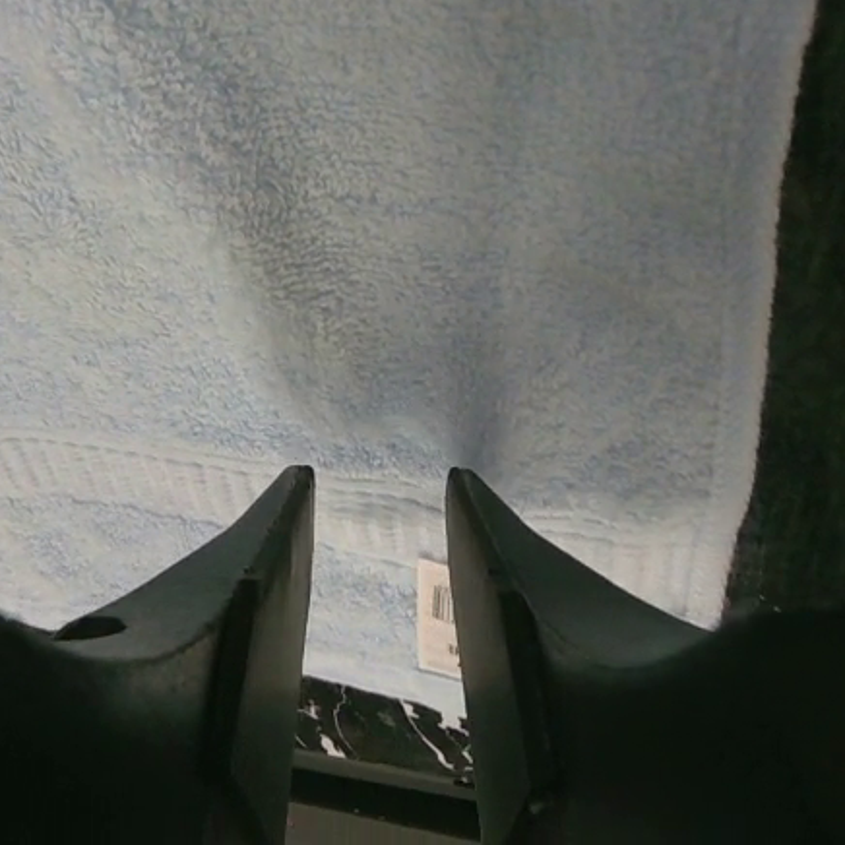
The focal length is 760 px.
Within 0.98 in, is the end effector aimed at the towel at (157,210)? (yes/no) no
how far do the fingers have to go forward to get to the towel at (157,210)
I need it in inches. 1.6
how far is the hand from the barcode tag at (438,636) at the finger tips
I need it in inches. 2.9
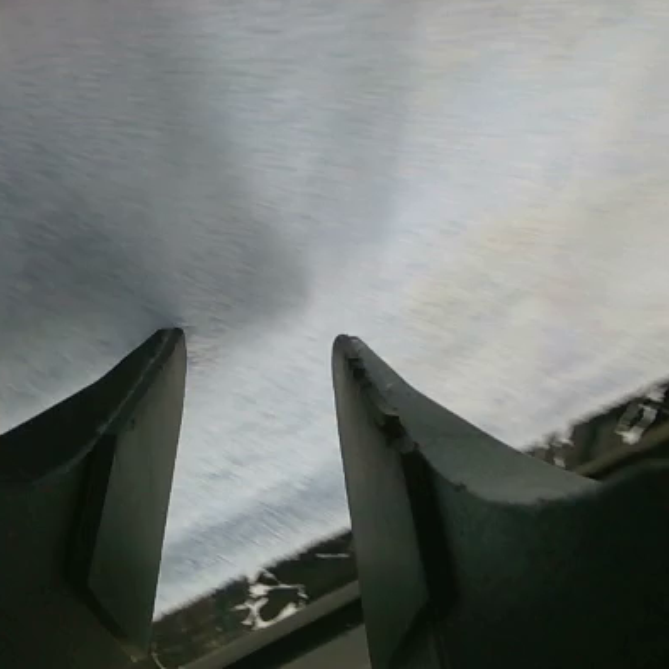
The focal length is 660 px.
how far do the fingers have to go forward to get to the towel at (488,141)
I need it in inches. 2.1
